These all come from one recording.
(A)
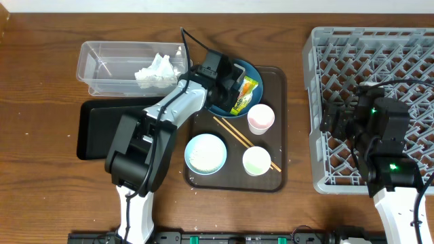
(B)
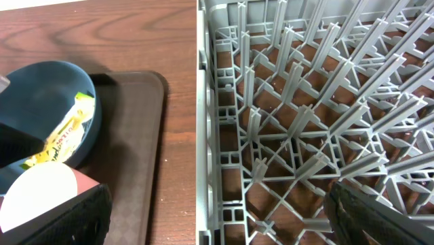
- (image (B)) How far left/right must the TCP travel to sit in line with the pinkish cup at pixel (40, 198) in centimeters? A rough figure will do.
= left: 17
